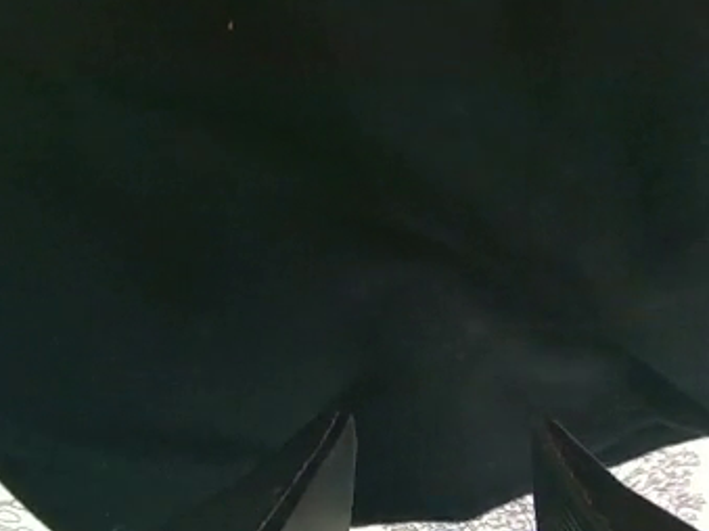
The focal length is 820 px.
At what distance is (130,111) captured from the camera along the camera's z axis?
18.0cm

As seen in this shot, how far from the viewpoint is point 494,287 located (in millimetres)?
182

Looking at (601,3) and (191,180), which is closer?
(601,3)

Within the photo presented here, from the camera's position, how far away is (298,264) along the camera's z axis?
0.18 m

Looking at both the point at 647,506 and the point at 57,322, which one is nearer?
the point at 647,506

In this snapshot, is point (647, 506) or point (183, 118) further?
point (183, 118)

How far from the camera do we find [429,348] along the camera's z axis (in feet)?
0.62

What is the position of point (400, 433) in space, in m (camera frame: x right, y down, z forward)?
(0.011, 0.041, 0.196)

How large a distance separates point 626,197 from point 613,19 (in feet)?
0.12

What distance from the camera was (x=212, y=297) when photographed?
0.19m

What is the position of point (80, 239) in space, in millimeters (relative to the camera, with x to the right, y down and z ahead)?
(-59, -5, 186)

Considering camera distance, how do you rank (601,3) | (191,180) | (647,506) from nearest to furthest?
(647,506) < (601,3) < (191,180)

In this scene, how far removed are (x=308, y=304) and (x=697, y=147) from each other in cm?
9.0

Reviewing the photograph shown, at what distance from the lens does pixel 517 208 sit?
0.564 feet

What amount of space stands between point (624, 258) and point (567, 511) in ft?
0.29

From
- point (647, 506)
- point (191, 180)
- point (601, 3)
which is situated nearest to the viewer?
point (647, 506)

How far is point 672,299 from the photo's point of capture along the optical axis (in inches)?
6.86

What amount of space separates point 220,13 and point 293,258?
0.05 meters

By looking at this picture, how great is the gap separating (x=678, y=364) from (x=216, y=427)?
109 mm

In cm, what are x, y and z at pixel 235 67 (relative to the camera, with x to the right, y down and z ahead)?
(-2.4, -4.0, 17.6)

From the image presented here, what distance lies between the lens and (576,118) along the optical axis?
167 mm

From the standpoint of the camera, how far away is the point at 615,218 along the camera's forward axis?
170 millimetres

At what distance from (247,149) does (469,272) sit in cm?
5.4
